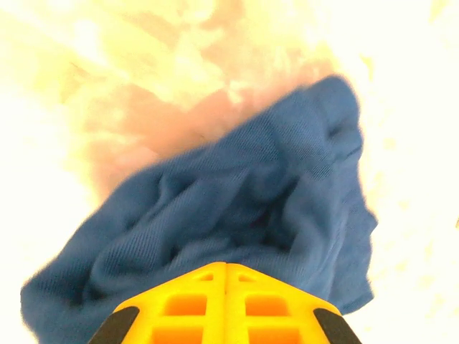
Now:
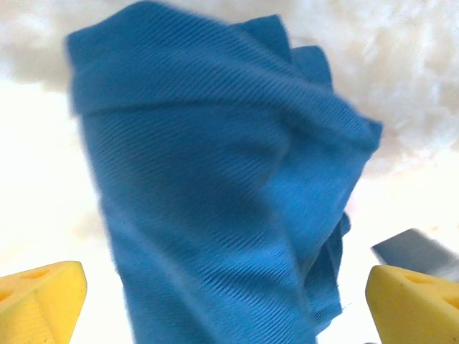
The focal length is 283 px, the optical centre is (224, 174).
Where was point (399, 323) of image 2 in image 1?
on the gripper
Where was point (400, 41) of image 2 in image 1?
[388, 182]
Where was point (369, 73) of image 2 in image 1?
[365, 199]
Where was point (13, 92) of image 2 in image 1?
[114, 138]
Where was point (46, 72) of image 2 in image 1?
[150, 130]
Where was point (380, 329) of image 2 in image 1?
on the gripper
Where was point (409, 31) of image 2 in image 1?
[395, 177]
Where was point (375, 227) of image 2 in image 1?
hidden
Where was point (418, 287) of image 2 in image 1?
on the gripper
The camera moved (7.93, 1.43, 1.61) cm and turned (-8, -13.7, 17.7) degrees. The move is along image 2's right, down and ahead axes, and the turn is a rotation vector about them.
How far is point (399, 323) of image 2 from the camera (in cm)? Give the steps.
In image 1: it moves with the camera, so can't triangulate
Depth ≈ 7.9 cm
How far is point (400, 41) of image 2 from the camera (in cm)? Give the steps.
In image 1: (388, 182)
Lens distortion: small
With the camera's turn undone = (388, 182) rotated by (8, 13.7, -17.7) degrees = (485, 67)
Disparity in x = 485 − 400 = 85 px
Pixels from centre = 485 − 224 = 261 px
Depth = (focal length × move right − pixels from centre × move ahead) / disparity = (283 × 7.93 − 261 × 1.61) / 85 = (2244.19 − 420.21) / 85 = 1823.98 / 85 = 21.5 cm
